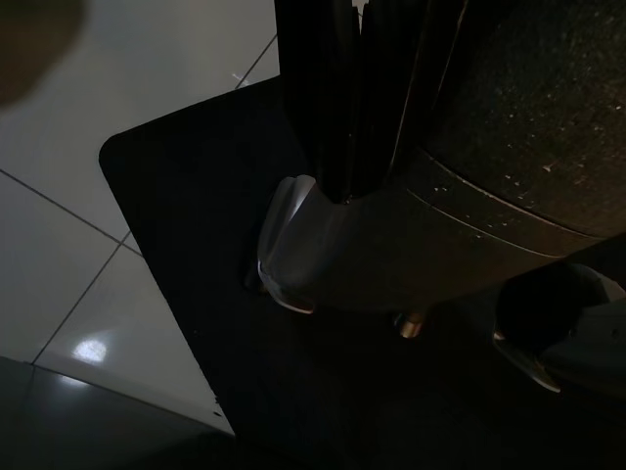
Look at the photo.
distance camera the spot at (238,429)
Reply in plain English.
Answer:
The range from the camera to the spot at (238,429) is 55.3 centimeters.
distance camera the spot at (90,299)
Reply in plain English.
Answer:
The range from the camera to the spot at (90,299) is 54.3 centimeters.
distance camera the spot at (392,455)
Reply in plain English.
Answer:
The range from the camera to the spot at (392,455) is 58.7 centimeters.
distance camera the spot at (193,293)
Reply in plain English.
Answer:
The range from the camera to the spot at (193,293) is 57.2 centimeters.
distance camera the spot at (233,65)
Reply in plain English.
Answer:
The range from the camera to the spot at (233,65) is 61.3 centimeters.
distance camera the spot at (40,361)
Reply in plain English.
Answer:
The range from the camera to the spot at (40,361) is 51.6 centimeters.
